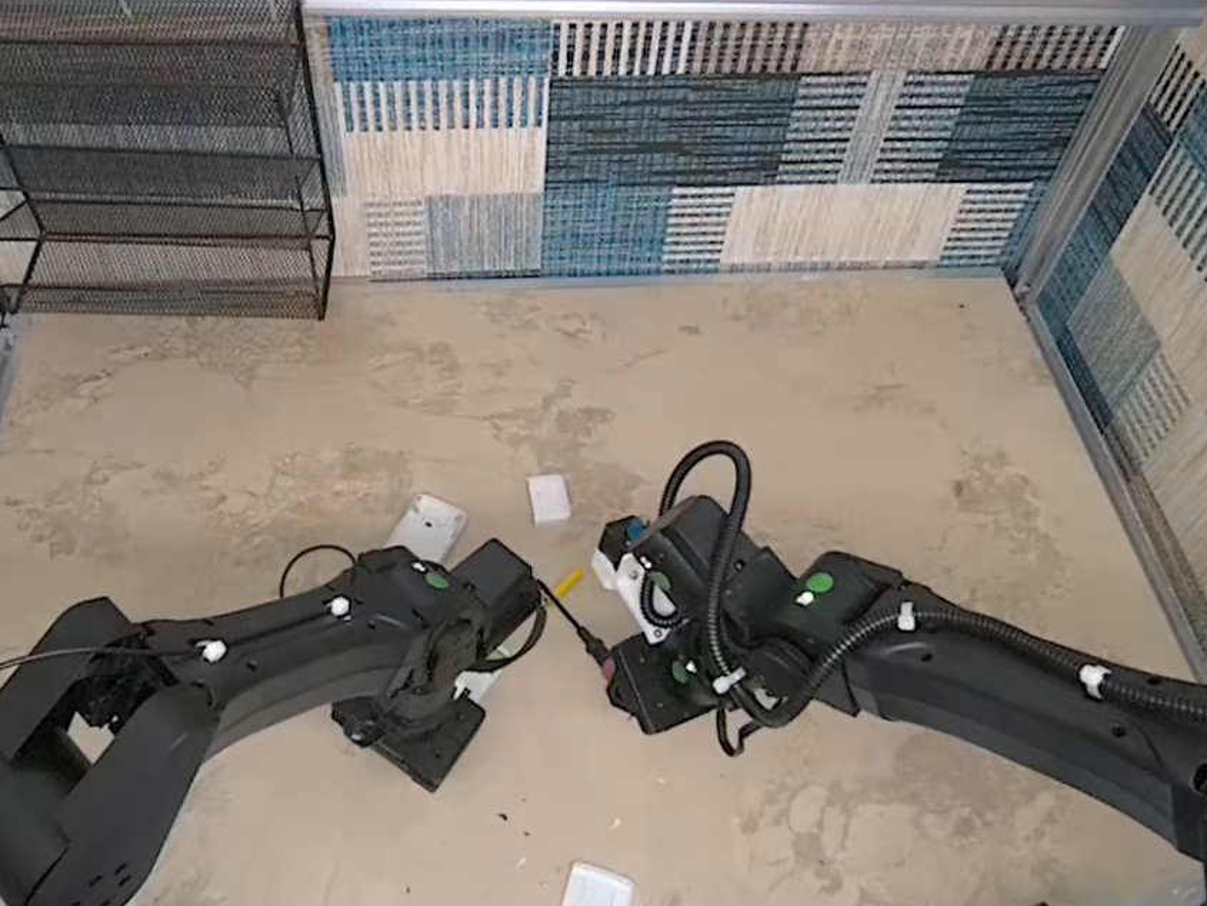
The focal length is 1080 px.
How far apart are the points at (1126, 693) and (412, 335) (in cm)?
81.7
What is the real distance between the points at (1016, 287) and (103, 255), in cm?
104.9
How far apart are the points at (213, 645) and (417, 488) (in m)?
0.55
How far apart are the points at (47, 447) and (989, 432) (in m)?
0.96
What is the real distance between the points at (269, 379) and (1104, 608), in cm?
83.7
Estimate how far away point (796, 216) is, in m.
1.23
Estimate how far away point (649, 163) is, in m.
1.16
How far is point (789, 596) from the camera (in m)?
0.63
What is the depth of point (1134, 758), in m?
0.47
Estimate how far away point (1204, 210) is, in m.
0.98
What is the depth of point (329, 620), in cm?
58.9
